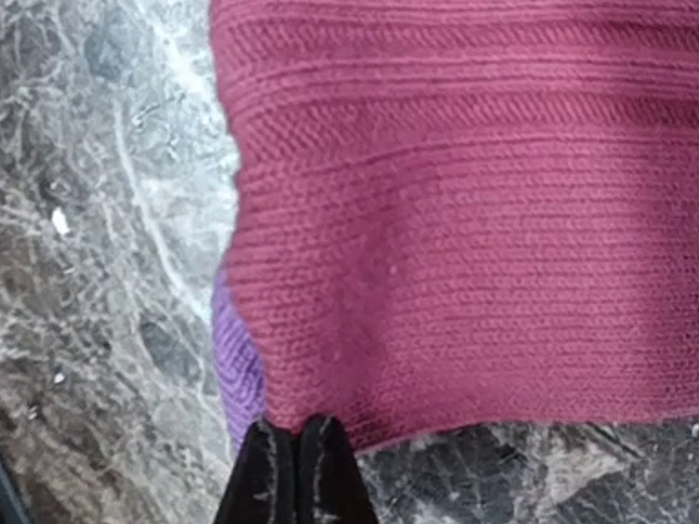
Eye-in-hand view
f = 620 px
- farther-by the point at (x=17, y=162) vs the point at (x=434, y=90) (centimetres): 2.4
- Distance (the point at (x=172, y=186), the point at (x=346, y=128)) (centimetres): 3.8
- the point at (x=452, y=479) depth (from camera) (centimetres): 11.1
- direct distance the point at (x=137, y=472)–the point at (x=428, y=191) (centimetres): 8.5
- camera range to the point at (x=172, y=186) (centimetres): 10.3
- camera range to the point at (x=428, y=191) (centimetres): 8.6
- the point at (x=137, y=472) distance from lens (centimetres): 12.1
- line length the point at (x=452, y=479) to the point at (x=17, y=162) (centimetres): 10.2
